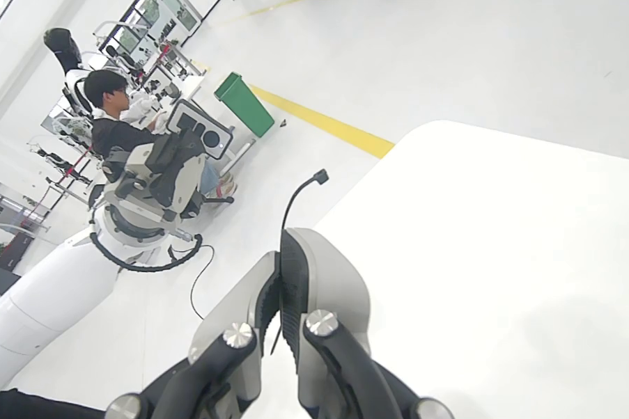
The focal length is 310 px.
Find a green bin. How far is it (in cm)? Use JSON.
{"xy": [232, 92], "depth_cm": 234.4}
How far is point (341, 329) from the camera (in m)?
0.086
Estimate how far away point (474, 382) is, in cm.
28.2
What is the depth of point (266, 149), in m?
2.473
